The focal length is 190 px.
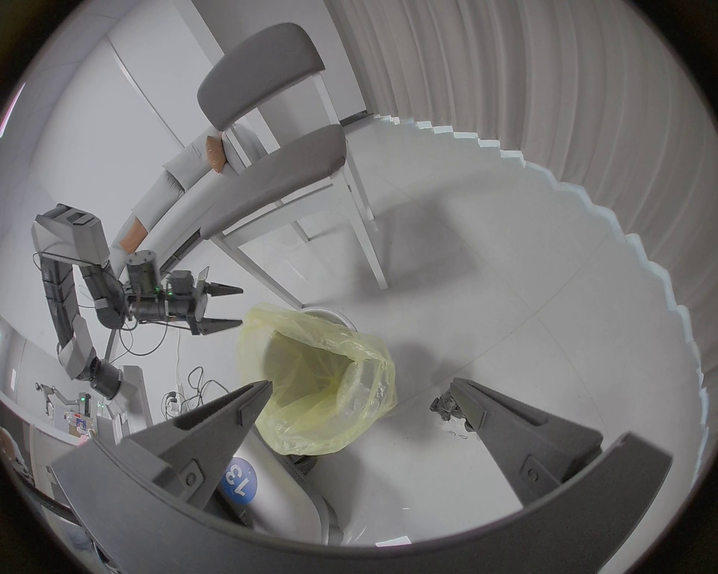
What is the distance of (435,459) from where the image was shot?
35.5 cm

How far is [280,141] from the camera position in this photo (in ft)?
5.850

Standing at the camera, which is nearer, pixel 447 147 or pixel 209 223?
pixel 209 223

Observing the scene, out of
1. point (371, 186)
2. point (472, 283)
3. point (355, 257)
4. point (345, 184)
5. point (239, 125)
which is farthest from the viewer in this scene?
point (239, 125)

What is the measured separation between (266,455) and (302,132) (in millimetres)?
2643

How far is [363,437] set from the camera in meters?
0.438

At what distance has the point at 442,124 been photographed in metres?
1.110

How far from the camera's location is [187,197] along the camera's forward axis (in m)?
1.289

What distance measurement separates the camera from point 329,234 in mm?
894

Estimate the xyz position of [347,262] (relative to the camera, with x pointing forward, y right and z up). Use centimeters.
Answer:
(75.9, -4.1, 9.8)

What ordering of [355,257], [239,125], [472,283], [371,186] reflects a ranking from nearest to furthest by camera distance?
1. [472,283]
2. [355,257]
3. [371,186]
4. [239,125]

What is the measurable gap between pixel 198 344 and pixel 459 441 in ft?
4.007

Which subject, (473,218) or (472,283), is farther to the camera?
(473,218)

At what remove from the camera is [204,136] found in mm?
1228

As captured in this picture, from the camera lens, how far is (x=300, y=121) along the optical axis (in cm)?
172.2

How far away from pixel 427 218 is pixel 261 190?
0.627 meters

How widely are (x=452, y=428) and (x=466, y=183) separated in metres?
0.955

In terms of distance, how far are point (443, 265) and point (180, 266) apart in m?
2.303

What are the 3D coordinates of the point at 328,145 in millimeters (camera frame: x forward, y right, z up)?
(339, -59, 288)

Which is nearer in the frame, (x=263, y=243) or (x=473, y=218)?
(x=473, y=218)

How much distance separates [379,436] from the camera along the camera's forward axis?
1.404 feet

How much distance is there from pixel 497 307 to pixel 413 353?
27.6cm

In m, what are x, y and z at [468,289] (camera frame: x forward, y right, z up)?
(0.537, 0.333, -0.004)
